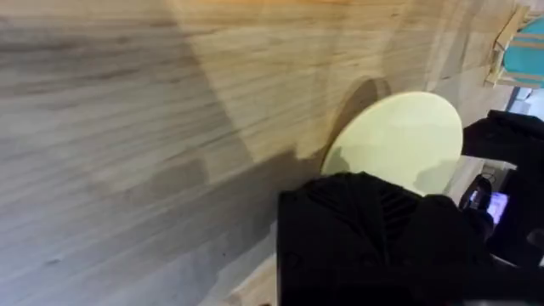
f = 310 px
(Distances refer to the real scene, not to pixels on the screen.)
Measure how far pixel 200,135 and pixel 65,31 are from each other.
Close to 2.1 inches.
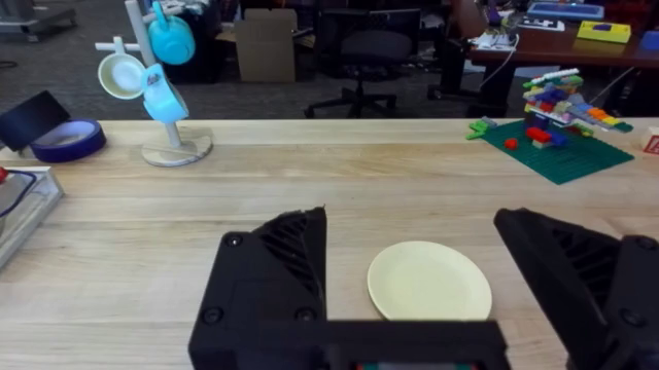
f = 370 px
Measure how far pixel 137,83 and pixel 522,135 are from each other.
Close to 22.9 inches.
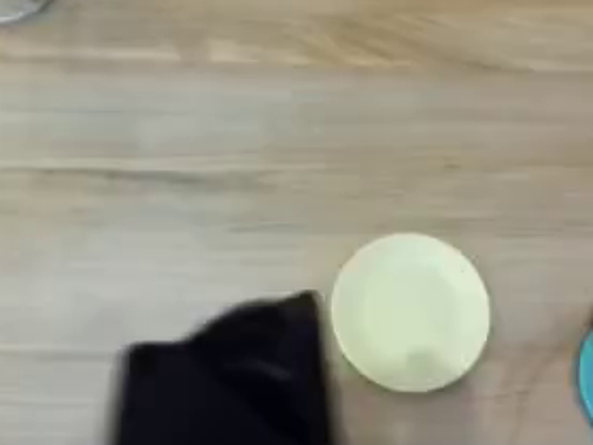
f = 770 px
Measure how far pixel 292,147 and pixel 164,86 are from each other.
Close to 4.4 inches.
